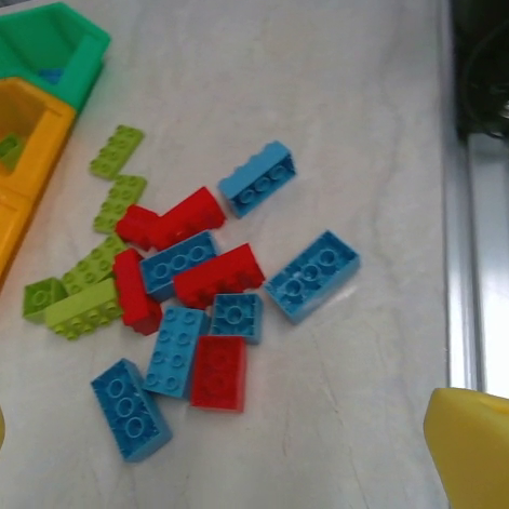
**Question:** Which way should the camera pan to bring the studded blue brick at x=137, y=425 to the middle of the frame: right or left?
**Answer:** left

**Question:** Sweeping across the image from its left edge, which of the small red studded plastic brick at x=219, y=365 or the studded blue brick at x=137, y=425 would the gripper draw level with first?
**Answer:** the studded blue brick

